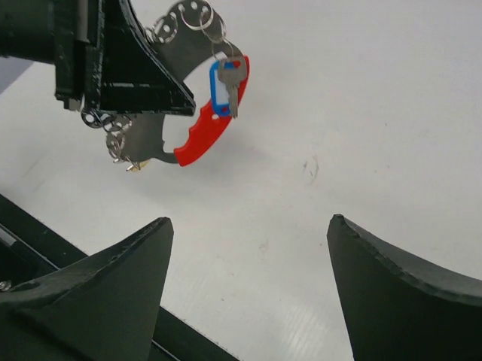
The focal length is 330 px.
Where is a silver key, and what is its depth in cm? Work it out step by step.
Pixel: (232, 74)
Edges: (231, 57), (231, 117)
Apparent span = 117 − 57 = 60 px
Real span ≈ 4.9 cm
Distance from the camera = focal length × real span / apparent span = 330 × 4.9 / 60 = 27.0 cm
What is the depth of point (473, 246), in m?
0.337
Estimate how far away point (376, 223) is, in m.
0.366
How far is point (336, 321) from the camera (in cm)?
32.8
